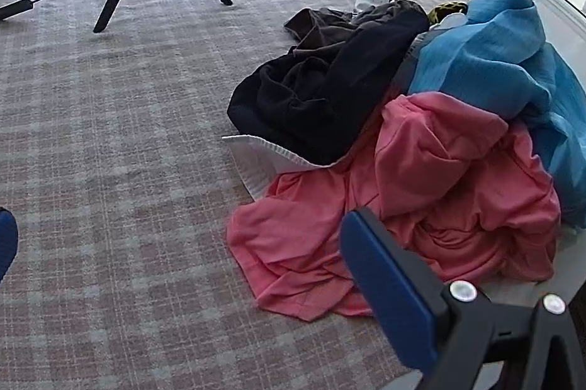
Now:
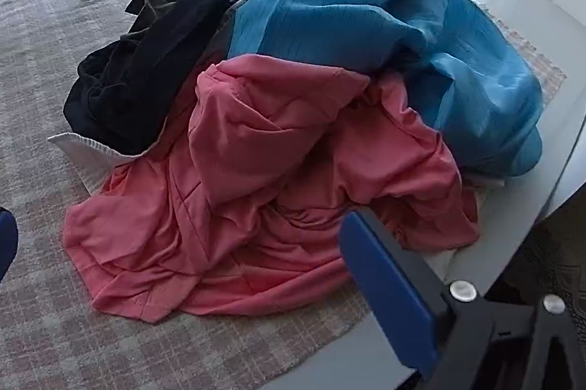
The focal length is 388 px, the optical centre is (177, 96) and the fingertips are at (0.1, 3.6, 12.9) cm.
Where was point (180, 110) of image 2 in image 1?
[364, 130]
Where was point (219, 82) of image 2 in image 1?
[412, 112]
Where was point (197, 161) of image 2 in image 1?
[380, 178]
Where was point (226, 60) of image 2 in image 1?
[414, 93]
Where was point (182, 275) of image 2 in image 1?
[341, 278]
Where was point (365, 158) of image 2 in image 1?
[498, 192]
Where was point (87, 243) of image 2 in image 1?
[253, 243]
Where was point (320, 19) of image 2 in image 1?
[487, 72]
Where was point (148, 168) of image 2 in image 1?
[325, 179]
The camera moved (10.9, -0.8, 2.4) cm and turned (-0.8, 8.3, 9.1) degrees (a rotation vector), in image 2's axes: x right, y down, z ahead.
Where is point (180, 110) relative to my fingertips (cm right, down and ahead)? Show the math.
In image 1: (364, 130)
Lens distortion: too large to triangulate
Depth ≈ 27.6 cm
Right of the camera = (x − centre x) × depth ÷ focal length = (180 − 177) × 27.6 ÷ 388 = 0.2 cm
Down from the camera = (y − centre y) × depth ÷ focal length = (110 − 96) × 27.6 ÷ 388 = 1.0 cm
Offset = (right, down, depth) − fingertips = (0.2, 1.0, 27.6) − (0.1, 3.6, 12.9) = (0.1, -2.6, 14.7) cm
Between the fingers? no
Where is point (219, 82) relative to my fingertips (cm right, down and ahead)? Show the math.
In image 1: (412, 112)
Lens distortion: too large to triangulate
Depth ≈ 24.9 cm
Right of the camera = (x − centre x) × depth ÷ focal length = (219 − 177) × 24.9 ÷ 388 = 2.7 cm
Down from the camera = (y − centre y) × depth ÷ focal length = (82 − 96) × 24.9 ÷ 388 = -0.9 cm
Offset = (right, down, depth) − fingertips = (2.7, -0.9, 24.9) − (0.1, 3.6, 12.9) = (2.6, -4.5, 12.0) cm
Between the fingers? no
